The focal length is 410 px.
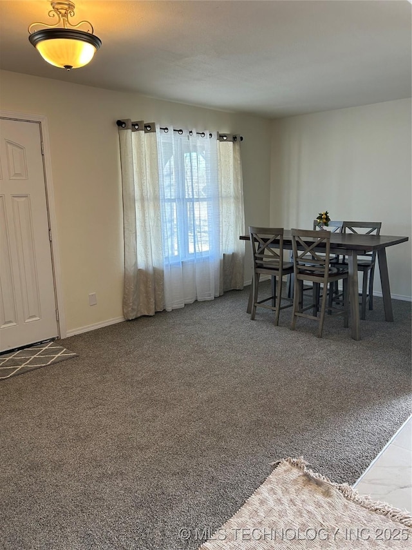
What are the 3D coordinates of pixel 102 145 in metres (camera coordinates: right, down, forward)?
(-1.04, -1.29, 4.09)

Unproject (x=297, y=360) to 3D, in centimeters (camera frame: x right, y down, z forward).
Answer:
(75, 70, 336)

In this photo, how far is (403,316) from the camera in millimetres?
4441

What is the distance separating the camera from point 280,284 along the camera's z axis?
13.9 ft

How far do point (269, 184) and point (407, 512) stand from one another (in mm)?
5043

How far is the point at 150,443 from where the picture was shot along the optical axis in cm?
230

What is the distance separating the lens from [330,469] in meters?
2.06

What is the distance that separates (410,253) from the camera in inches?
197

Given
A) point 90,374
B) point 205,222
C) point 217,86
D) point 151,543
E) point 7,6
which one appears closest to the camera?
point 151,543

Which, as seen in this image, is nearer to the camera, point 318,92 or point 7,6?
point 7,6

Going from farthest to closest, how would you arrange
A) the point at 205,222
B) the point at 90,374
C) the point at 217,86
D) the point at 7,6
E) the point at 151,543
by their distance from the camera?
the point at 205,222, the point at 217,86, the point at 90,374, the point at 7,6, the point at 151,543

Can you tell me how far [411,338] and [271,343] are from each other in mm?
1287

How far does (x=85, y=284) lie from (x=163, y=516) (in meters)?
2.73

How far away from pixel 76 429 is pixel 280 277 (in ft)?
8.25

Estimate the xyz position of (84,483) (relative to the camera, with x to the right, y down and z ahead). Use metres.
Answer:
(-0.59, 1.02, 2.00)

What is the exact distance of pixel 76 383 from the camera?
3041 mm

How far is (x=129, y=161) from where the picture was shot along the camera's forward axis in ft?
13.9

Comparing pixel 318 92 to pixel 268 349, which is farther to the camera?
pixel 318 92

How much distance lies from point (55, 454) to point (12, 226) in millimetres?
2094

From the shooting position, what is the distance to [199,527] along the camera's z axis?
1.72 metres

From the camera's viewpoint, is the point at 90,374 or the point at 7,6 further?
the point at 90,374

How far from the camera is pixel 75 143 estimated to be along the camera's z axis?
153 inches

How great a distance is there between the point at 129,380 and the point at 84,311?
4.36 ft
